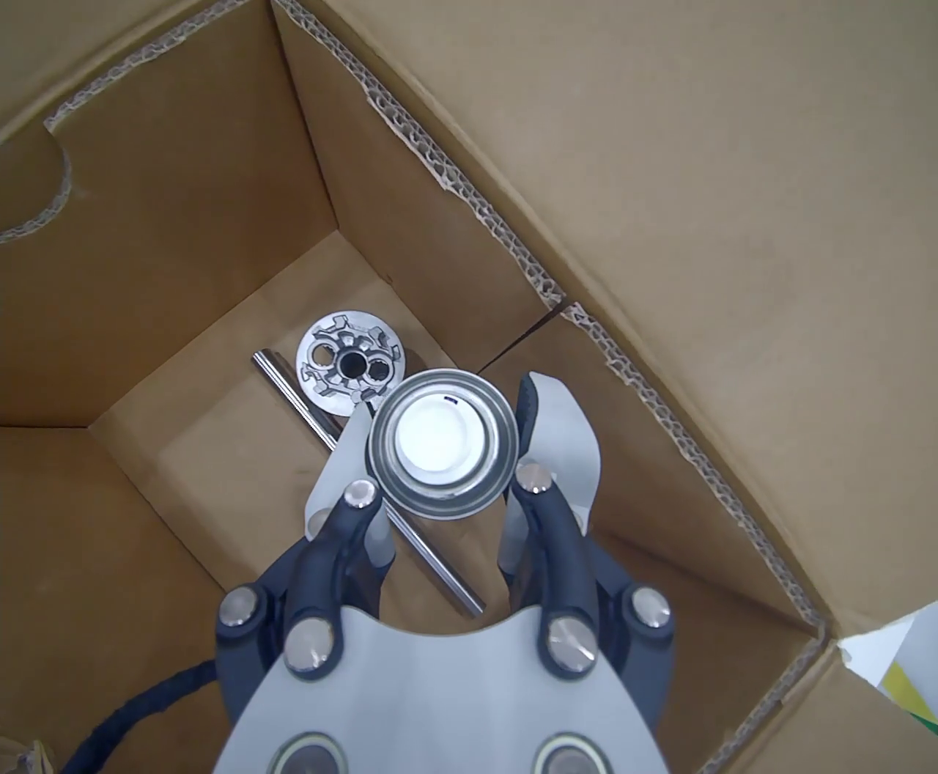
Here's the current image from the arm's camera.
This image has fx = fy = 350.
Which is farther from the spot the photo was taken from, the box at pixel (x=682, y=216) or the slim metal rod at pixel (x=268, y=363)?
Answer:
The slim metal rod
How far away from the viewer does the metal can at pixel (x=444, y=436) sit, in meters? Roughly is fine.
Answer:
0.09 meters
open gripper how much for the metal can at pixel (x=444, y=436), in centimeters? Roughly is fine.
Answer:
4 centimeters
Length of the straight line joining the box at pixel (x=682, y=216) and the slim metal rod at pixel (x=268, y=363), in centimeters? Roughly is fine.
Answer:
23 centimeters
